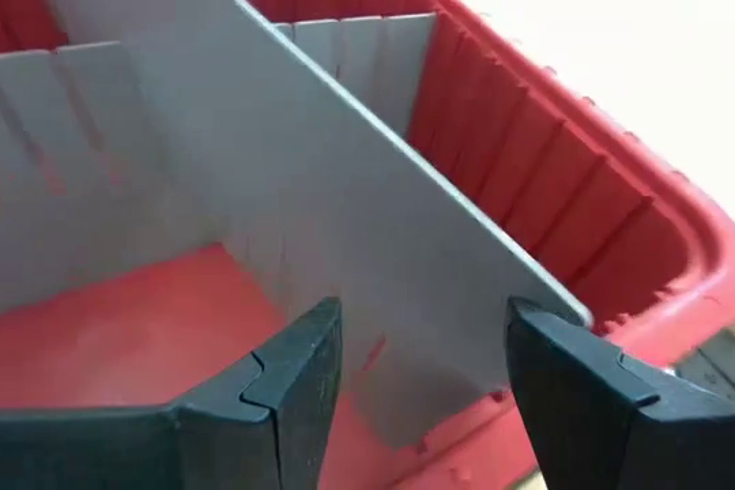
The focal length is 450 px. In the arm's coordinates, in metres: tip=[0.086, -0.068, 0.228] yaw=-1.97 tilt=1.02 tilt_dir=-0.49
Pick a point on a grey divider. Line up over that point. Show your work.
Grey divider: at (53, 238)
Spot straight below the gripper: (359, 470)
Gap right in the picture ≈ -0.193 m
Gap up in the picture ≈ 0.108 m
Picture right, in the arm's axes = (cos(yaw), sin(yaw)) = (cos(-1.97), sin(-1.97)) = (-0.389, -0.921)
Picture up, in the arm's axes = (-sin(yaw), cos(yaw)) = (0.921, -0.389)
Move = gap right · picture right + gap up · picture up = -0.193 · (-0.389, -0.921) + 0.108 · (0.921, -0.389) = (0.175, 0.136) m
Target = tip + move = (0.086, -0.068) + (0.175, 0.136) = (0.261, 0.068) m
Distance to move = √(0.175² + 0.136²) = 0.222 m
Lined up before moving (within 0.02 m)? 0.222 ≥ 0.02, so no
